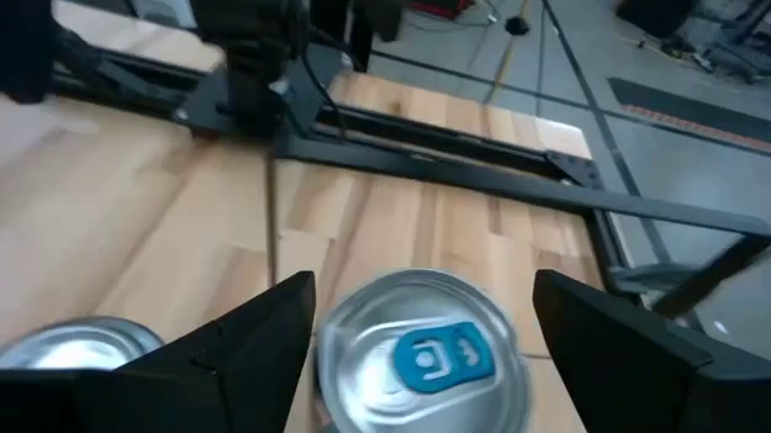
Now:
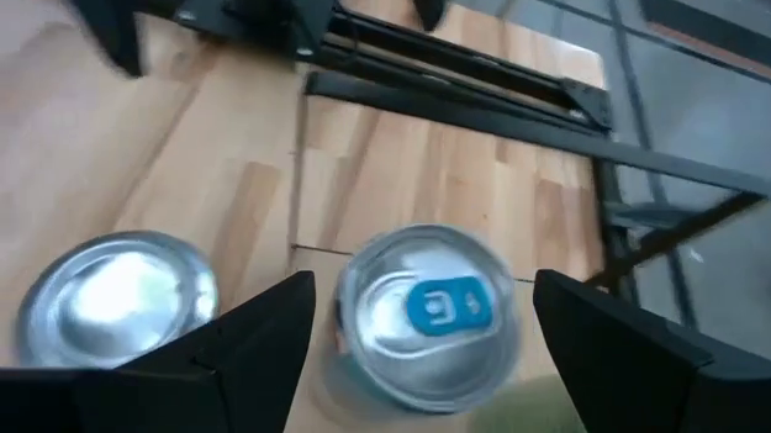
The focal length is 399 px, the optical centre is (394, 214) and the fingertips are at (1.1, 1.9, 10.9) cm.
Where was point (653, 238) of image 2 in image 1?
[666, 304]
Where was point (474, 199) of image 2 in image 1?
[472, 275]
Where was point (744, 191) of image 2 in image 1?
[748, 234]
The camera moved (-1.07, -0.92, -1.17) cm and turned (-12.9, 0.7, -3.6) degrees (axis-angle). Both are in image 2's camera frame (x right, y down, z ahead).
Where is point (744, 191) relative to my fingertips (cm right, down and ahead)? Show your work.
Match in image 1: (748, 234)
Lens distortion: small
Corrected for the turn = (748, 234) rotated by (12.9, -0.7, 3.6) degrees = (743, 166)
Parallax in y = 166 - 191 = -25 px
Pixels from centre = 166 - 214 = -48 px
Depth = (focal length * move down - pixels from centre * move ahead) / parallax = (399 * (-0.92) - (-48) * (-1.17)) / (-25) = (-367.08 - 56.16) / (-25) = -423.24 / (-25) = 16.9 cm
Right of the camera: about 15.1 cm
Down from the camera: about -1.0 cm
Offset = (right, down, depth) - fingertips = (15.1, -1.0, 16.9) - (1.1, 1.9, 10.9) = (14.0, -2.9, 6.0) cm
Between the fingers? no
